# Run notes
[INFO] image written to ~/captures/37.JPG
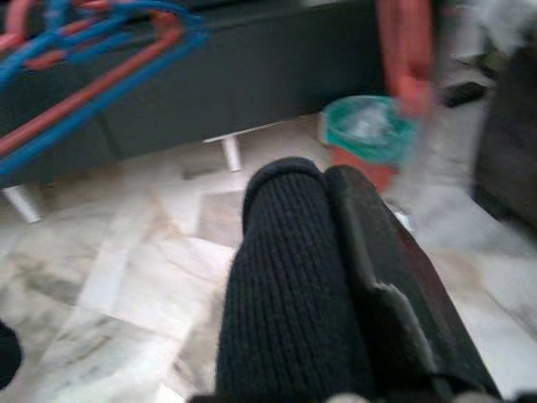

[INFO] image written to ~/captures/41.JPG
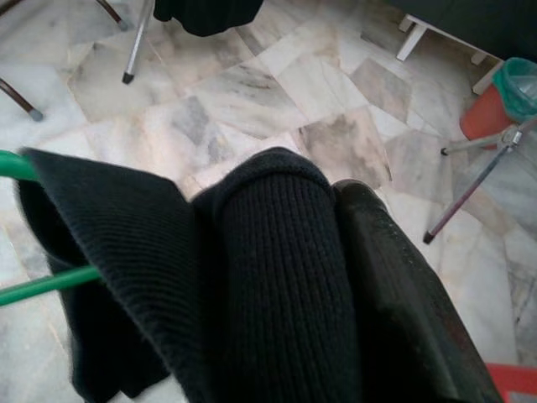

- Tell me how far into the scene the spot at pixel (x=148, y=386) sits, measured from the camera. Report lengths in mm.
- Roughly 157 millimeters.
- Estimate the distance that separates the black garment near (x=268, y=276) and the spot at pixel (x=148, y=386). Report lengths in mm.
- Roughly 136 millimeters.
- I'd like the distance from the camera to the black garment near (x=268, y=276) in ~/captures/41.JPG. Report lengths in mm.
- Roughly 58 millimeters.
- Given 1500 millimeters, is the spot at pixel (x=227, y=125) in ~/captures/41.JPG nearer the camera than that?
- Yes.
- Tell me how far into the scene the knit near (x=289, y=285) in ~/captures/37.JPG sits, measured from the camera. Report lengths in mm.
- Roughly 64 millimeters.
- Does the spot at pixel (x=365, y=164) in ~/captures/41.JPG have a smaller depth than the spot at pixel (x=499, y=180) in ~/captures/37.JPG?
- No.
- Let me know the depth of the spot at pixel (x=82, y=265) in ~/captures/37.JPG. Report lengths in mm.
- Roughly 1077 millimeters.
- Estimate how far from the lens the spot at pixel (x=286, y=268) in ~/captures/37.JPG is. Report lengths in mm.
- Roughly 62 millimeters.
